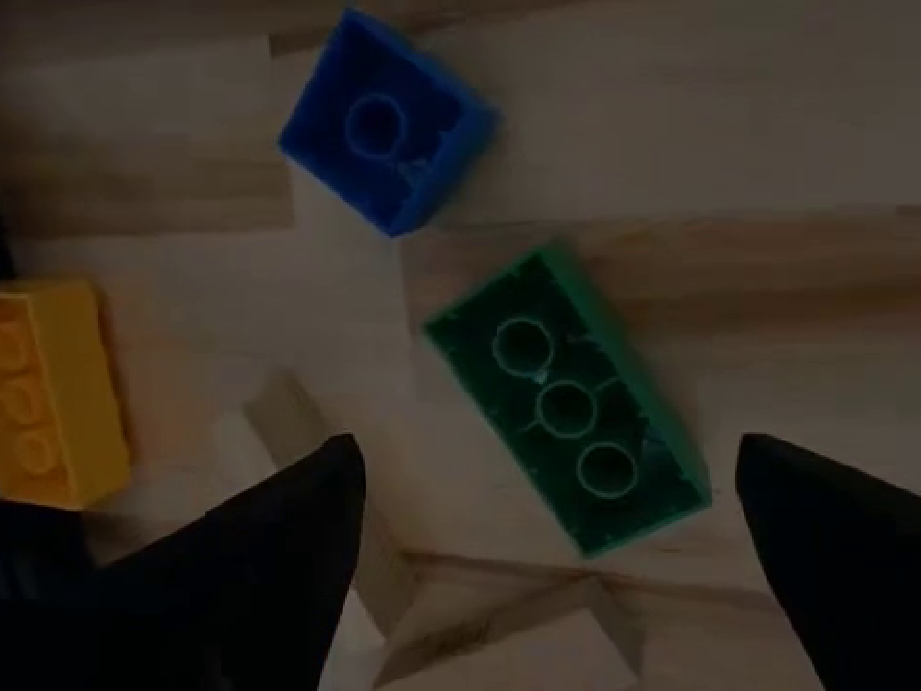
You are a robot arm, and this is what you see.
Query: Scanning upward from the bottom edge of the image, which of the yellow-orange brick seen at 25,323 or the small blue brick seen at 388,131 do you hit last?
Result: the small blue brick
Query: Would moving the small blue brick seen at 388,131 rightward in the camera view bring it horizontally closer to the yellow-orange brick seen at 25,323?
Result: no
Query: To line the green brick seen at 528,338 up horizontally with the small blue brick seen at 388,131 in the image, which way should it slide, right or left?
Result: left
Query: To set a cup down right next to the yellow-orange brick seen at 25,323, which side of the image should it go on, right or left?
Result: left
